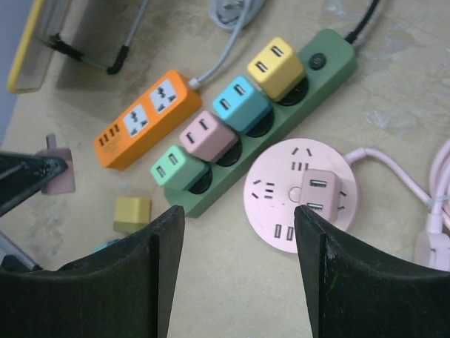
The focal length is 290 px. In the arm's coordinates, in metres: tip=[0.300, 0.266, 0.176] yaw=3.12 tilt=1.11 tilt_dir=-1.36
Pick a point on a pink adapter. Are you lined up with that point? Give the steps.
Pink adapter: pixel (320, 190)
Where the gripper would land, going straight down: (308, 220)
Error right in the image ≈ 0.026 m
Error up in the image ≈ 0.020 m
Image right, in the arm's axes = (cos(yaw), sin(yaw)) = (cos(3.12), sin(3.12)) = (-1.000, 0.022)
Image up, in the arm's axes = (-sin(yaw), cos(yaw)) = (-0.022, -1.000)
Move = error right × image right + error up × image up = 0.026 × (-1.000, 0.022) + 0.020 × (-0.022, -1.000) = (-0.026, -0.019) m
Goal = tip + move = (0.300, 0.266) + (-0.026, -0.019) = (0.274, 0.247) m
Length of the move = √((-0.026)² + (-0.019)²) = 0.032 m
Lined up (within 0.02 m)? 0.032 ≥ 0.02, so no
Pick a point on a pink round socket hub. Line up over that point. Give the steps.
Pink round socket hub: pixel (267, 196)
Where the gripper would land, going straight down: (308, 220)
Error right in the image ≈ -0.034 m
Error up in the image ≈ 0.023 m
Image right, in the arm's axes = (cos(yaw), sin(yaw)) = (cos(3.12), sin(3.12)) = (-1.000, 0.022)
Image up, in the arm's axes = (-sin(yaw), cos(yaw)) = (-0.022, -1.000)
Move = error right × image right + error up × image up = -0.034 × (-1.000, 0.022) + 0.023 × (-0.022, -1.000) = (0.033, -0.024) m
Goal = tip + move = (0.300, 0.266) + (0.033, -0.024) = (0.333, 0.242) m
Length of the move = √(0.033² + (-0.024)²) = 0.041 m
Lined up already (within 0.02 m)? 0.041 ≥ 0.02, so no
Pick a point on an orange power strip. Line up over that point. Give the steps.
Orange power strip: pixel (145, 128)
Where the gripper would land, going straight down: (308, 220)
Error right in the image ≈ -0.190 m
Error up in the image ≈ 0.115 m
Image right, in the arm's axes = (cos(yaw), sin(yaw)) = (cos(3.12), sin(3.12)) = (-1.000, 0.022)
Image up, in the arm's axes = (-sin(yaw), cos(yaw)) = (-0.022, -1.000)
Move = error right × image right + error up × image up = -0.190 × (-1.000, 0.022) + 0.115 × (-0.022, -1.000) = (0.187, -0.119) m
Goal = tip + move = (0.300, 0.266) + (0.187, -0.119) = (0.487, 0.147) m
Length of the move = √(0.187² + (-0.119)²) = 0.222 m
Lined up already (within 0.02 m)? 0.222 ≥ 0.02, so no
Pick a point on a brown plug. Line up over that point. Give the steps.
Brown plug: pixel (64, 183)
Where the gripper would land, going straight down: (308, 220)
Error right in the image ≈ -0.222 m
Error up in the image ≈ 0.037 m
Image right, in the arm's axes = (cos(yaw), sin(yaw)) = (cos(3.12), sin(3.12)) = (-1.000, 0.022)
Image up, in the arm's axes = (-sin(yaw), cos(yaw)) = (-0.022, -1.000)
Move = error right × image right + error up × image up = -0.222 × (-1.000, 0.022) + 0.037 × (-0.022, -1.000) = (0.221, -0.042) m
Goal = tip + move = (0.300, 0.266) + (0.221, -0.042) = (0.521, 0.224) m
Length of the move = √(0.221² + (-0.042)²) = 0.225 m
Lined up already (within 0.02 m)? 0.225 ≥ 0.02, so no
